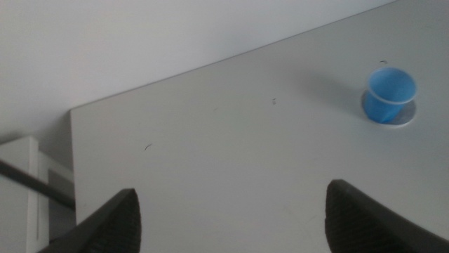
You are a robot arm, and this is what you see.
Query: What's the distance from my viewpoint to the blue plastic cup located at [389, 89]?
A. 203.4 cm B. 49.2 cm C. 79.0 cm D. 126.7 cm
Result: B. 49.2 cm
